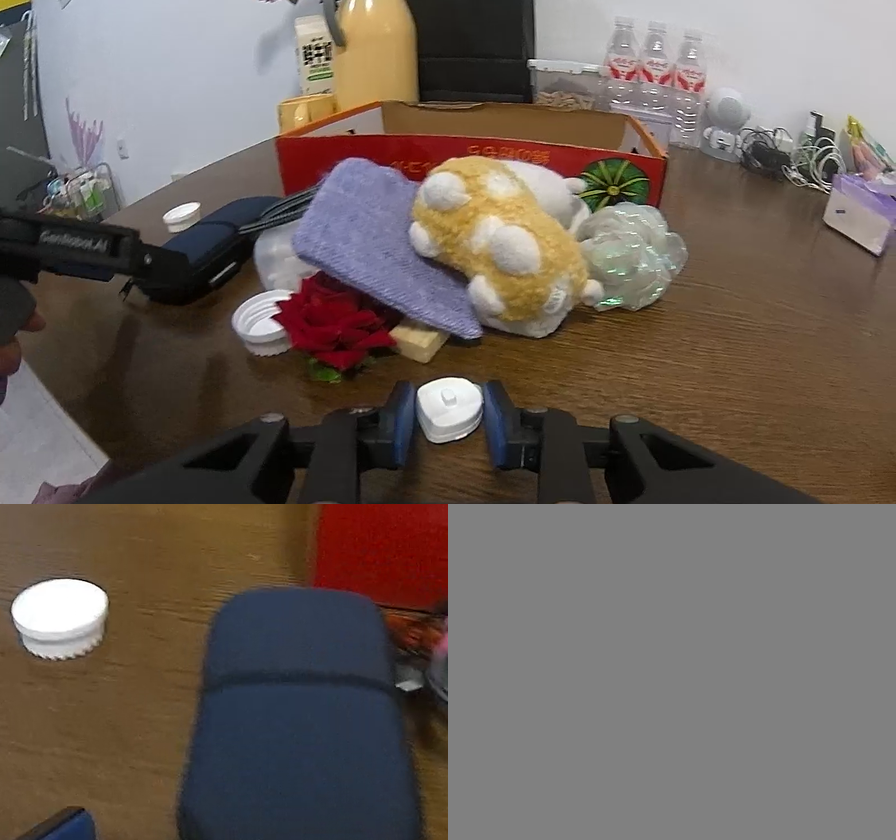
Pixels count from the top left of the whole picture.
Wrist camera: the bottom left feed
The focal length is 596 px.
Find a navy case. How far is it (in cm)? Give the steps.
Position in the image: (301, 739)
Edge pixels: (189, 744), (410, 744)
Span in the image = 410 - 189 = 221 px
Actual span: about 6.9 cm
Depth = focal length * actual span / span in the image = 596 * 6.9 / 221 = 18.6 cm
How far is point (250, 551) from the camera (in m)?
0.325
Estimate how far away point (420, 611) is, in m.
0.296
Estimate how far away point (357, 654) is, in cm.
21.4
